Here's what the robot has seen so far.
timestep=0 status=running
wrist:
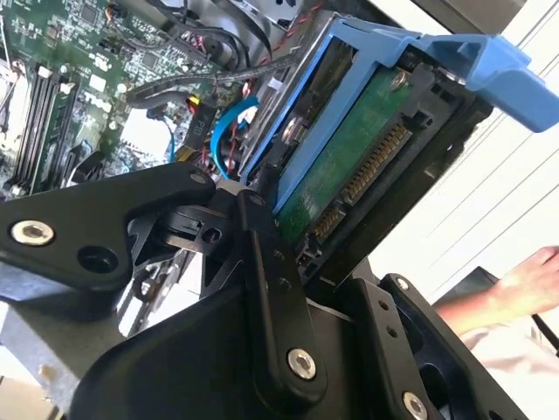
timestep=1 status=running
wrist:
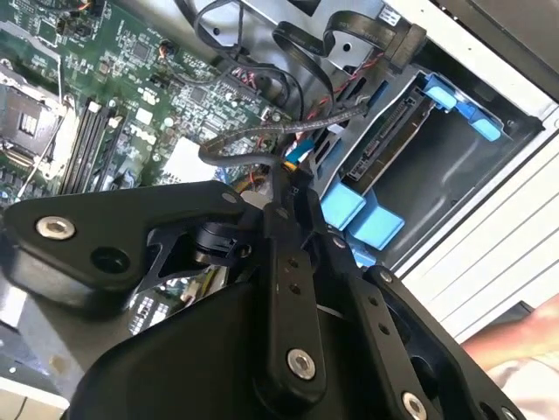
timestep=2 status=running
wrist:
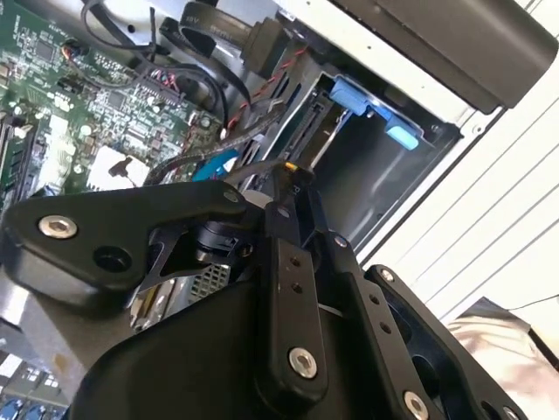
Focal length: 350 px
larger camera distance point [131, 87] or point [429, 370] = Point [131, 87]
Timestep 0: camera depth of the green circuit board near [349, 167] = 0.102 meters
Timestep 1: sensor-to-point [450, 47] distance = 0.152 meters
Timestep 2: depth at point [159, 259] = 0.094 meters
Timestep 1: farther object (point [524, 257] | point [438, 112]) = Point [524, 257]
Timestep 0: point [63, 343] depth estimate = 0.062 meters
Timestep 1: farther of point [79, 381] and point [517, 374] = Point [517, 374]
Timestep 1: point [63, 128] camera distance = 0.336 meters
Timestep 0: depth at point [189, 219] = 0.108 meters
